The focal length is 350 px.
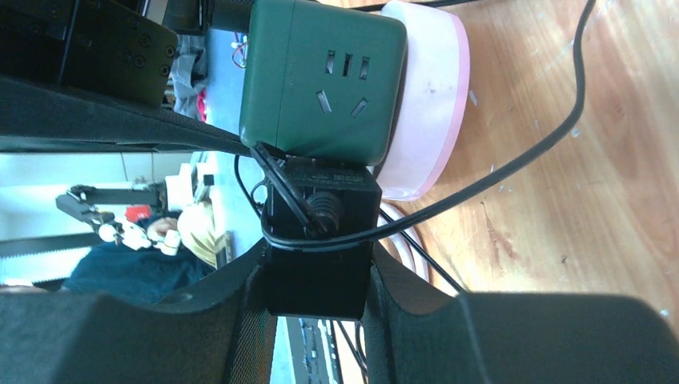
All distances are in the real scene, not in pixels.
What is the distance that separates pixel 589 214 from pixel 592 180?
0.013 m

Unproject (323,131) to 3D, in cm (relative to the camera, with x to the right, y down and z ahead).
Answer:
(-0.5, -2.2, 12.7)

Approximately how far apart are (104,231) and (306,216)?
104.3cm

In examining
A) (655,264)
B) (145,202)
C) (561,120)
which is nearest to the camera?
(655,264)

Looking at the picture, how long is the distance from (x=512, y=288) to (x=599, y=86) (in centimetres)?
9.5

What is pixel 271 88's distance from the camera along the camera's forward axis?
0.123 m

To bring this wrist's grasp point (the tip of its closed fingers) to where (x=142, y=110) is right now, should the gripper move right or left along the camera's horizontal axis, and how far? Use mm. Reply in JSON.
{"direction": "left", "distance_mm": 70}

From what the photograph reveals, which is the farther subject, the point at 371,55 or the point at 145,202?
the point at 145,202

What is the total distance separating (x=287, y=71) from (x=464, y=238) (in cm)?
12.9

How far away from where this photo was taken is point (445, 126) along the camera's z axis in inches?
5.58

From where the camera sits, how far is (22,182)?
333.9 cm

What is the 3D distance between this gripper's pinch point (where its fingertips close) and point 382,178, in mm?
36

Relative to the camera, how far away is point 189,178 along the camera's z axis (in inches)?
42.72

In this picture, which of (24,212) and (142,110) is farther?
(24,212)

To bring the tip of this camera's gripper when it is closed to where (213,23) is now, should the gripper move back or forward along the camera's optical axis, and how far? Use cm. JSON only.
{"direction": "forward", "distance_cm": 27.9}

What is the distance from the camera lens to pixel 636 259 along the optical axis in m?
0.121

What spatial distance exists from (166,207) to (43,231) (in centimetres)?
329.9

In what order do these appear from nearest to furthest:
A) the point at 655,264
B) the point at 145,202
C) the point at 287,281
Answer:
the point at 287,281 < the point at 655,264 < the point at 145,202

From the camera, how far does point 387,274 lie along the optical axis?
0.089 meters

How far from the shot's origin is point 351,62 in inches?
4.91

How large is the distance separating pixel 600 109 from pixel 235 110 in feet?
1.898

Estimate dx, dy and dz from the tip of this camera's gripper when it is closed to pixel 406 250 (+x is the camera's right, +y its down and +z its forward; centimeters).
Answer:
(5.2, 2.0, 7.7)

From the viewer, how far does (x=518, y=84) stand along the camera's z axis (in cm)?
15.5

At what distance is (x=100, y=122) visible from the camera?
0.400 feet

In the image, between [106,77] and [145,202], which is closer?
[106,77]

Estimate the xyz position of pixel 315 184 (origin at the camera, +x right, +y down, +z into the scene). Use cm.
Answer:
(-0.6, -0.2, 10.2)

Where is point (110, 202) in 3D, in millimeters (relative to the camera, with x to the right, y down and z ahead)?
(-691, 37, 1048)
